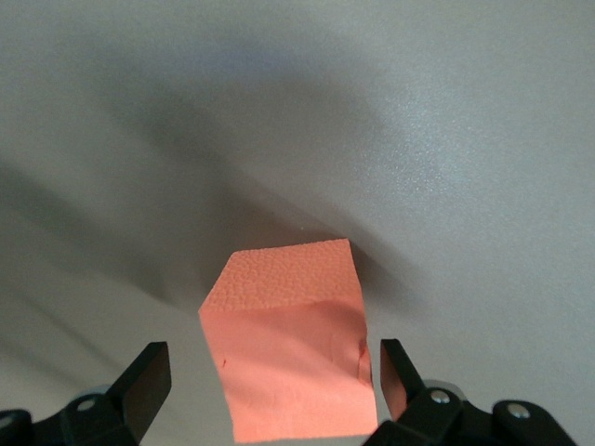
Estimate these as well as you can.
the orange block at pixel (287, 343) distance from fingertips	0.037 m
